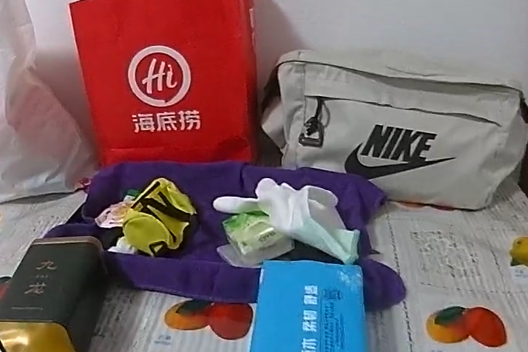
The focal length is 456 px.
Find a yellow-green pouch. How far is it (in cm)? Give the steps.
Pixel: (161, 215)
Endpoints: (135, 197), (183, 245)
Span in pixels = sqrt((183 - 135)**2 + (245 - 197)**2) = 68 px
Physical span ~ 7.6 cm
Distance = focal length * physical span / span in pixels = 456 * 7.6 / 68 = 51.0 cm
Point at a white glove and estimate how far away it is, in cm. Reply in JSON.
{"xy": [298, 204], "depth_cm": 43.7}
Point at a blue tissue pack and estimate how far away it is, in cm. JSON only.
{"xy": [306, 341], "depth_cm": 31.9}
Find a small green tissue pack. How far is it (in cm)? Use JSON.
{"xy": [257, 241], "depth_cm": 45.1}
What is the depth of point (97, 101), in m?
0.598
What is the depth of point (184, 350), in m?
0.397
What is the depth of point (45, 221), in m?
0.583
